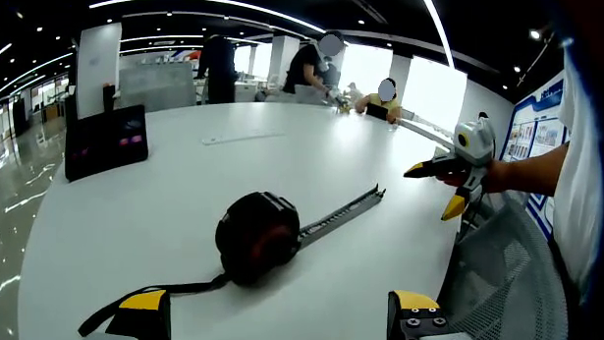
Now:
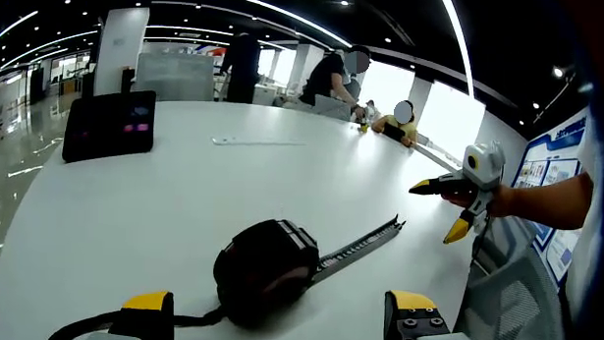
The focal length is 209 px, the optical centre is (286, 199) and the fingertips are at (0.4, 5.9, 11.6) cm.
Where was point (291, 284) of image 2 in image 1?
[278, 243]
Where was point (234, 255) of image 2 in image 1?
[230, 224]
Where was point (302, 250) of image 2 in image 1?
[281, 211]
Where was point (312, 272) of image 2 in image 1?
[296, 233]
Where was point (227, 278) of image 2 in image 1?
[227, 244]
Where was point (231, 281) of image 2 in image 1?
[230, 244]
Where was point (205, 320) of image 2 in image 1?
[214, 285]
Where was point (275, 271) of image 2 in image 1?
[263, 231]
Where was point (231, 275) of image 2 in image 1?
[229, 239]
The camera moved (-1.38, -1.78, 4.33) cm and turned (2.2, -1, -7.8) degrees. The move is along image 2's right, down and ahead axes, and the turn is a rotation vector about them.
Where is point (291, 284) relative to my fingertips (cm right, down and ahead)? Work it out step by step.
In image 1: (278, 243)
Lens distortion: too large to triangulate
Depth ≈ 15.2 cm
Right of the camera ≈ 0.4 cm
Down from the camera ≈ 6.6 cm
From the fingertips = (right, down, depth) - fingertips = (0.4, 6.6, 15.2) - (0.4, 5.9, 11.6) = (0.0, 0.7, 3.6) cm
Between the fingers? no
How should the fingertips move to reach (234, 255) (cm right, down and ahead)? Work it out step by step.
In image 1: (230, 224)
Lens distortion: too large to triangulate
Depth ≈ 13.8 cm
Right of the camera ≈ -3.6 cm
Down from the camera ≈ 3.9 cm
From the fingertips = (right, down, depth) - fingertips = (-3.6, 3.9, 13.8) - (0.4, 5.9, 11.6) = (-4.0, -2.0, 2.2) cm
Between the fingers? no
